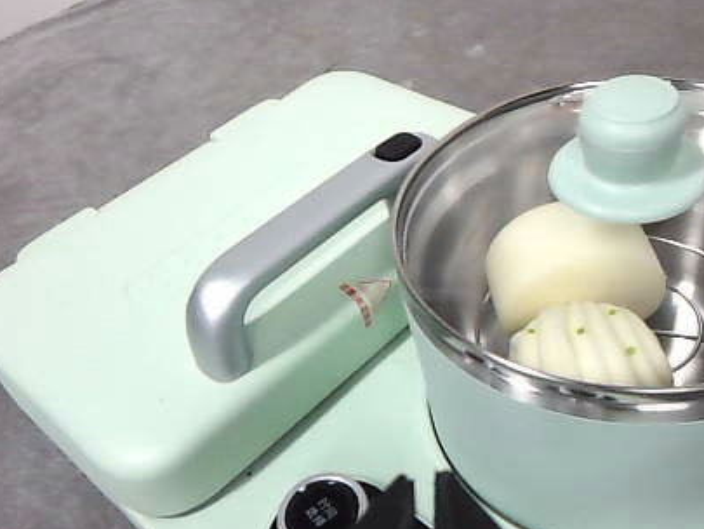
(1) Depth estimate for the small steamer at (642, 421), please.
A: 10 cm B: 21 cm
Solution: B: 21 cm
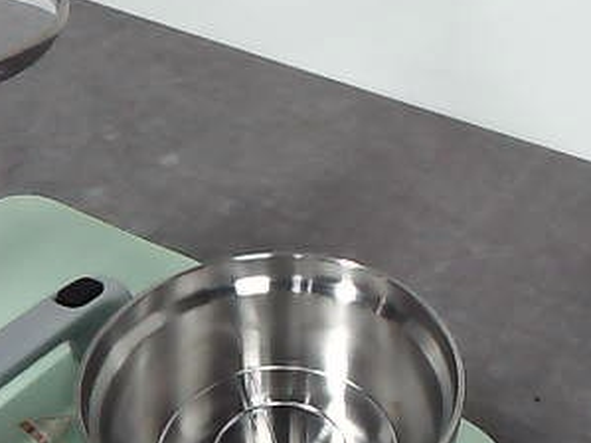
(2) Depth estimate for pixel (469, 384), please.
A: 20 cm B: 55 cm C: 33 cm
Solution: B: 55 cm
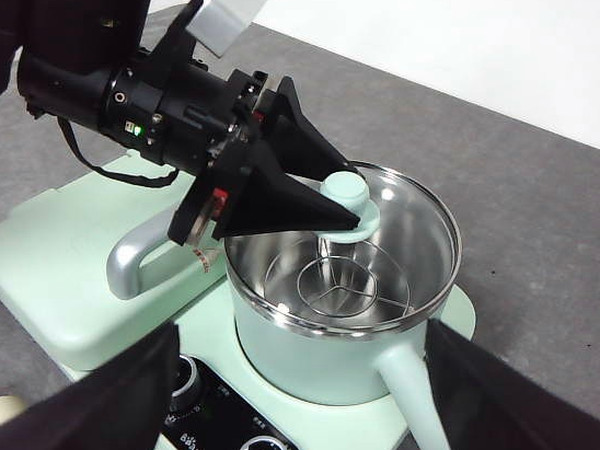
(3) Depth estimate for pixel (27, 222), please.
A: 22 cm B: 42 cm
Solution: B: 42 cm
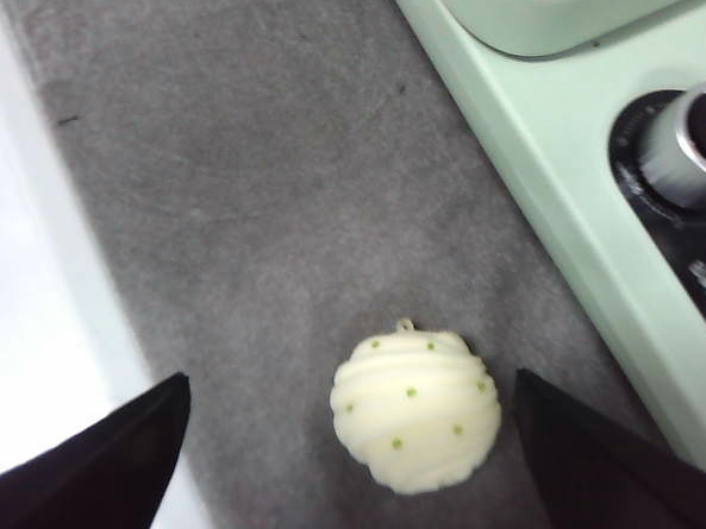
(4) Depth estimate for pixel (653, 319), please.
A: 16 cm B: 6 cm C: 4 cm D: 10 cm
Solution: A: 16 cm
